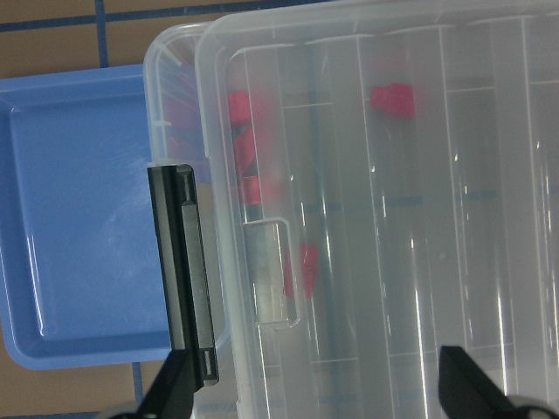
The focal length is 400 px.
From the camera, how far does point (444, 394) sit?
141 millimetres

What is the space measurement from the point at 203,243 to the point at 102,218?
224mm

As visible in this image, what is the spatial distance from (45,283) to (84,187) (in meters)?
0.13

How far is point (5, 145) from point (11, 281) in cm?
15.7

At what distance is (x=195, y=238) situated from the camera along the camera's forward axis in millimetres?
309

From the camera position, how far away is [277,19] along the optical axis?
296mm

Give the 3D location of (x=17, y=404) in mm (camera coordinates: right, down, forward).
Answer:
(-328, 240, 498)

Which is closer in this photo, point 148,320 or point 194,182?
point 194,182

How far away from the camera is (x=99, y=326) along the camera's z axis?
0.49 meters

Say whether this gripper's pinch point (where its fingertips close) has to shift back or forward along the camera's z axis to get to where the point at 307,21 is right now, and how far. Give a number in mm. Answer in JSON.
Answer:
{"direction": "forward", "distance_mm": 135}

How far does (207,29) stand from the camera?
0.30 meters

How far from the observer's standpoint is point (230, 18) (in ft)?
0.98

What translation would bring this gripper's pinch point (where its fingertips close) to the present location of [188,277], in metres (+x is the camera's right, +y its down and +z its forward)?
(-0.084, -0.007, 0.148)

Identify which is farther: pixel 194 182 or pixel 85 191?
pixel 85 191

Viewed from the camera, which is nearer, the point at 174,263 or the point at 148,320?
the point at 174,263

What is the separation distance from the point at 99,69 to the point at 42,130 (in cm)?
10.4

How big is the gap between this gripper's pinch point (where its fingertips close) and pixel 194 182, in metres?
0.19

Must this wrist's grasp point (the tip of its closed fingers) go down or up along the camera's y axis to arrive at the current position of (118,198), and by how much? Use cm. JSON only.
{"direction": "up", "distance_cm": 7.2}

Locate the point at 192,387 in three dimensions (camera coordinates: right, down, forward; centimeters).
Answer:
(-3.3, 6.4, 14.8)

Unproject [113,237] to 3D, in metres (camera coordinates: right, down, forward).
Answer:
(-0.199, 0.032, 0.479)

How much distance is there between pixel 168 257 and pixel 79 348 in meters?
0.27

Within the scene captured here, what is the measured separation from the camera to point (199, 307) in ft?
1.02

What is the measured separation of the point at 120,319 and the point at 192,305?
0.23 metres

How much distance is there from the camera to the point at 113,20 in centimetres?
46.4

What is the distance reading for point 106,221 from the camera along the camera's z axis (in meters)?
0.48
